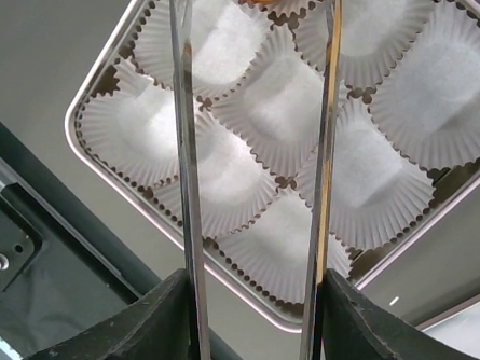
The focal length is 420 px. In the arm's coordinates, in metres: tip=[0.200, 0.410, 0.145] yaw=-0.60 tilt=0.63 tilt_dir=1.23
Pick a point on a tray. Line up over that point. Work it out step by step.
Tray: at (454, 183)
Going straight down, the gripper lands at: (289, 211)
Error right in the picture: about 0.083 m
Error up in the picture: about 0.020 m
Picture right, in the arm's axes = (cos(yaw), sin(yaw)) = (cos(-0.60), sin(-0.60)) = (0.825, -0.565)
Picture up, in the arm's axes = (-sin(yaw), cos(yaw)) = (0.565, 0.825)
Move = error right * picture right + error up * picture up = 0.083 * (0.825, -0.565) + 0.020 * (0.565, 0.825) = (0.080, -0.030) m
Goal = tip + move = (0.200, 0.410) + (0.080, -0.030) = (0.280, 0.380) m
Length of the move = sqrt(0.080^2 + (-0.030)^2) = 0.085 m
Lined up before moving (within 0.02 m)? 0.085 >= 0.02, so no
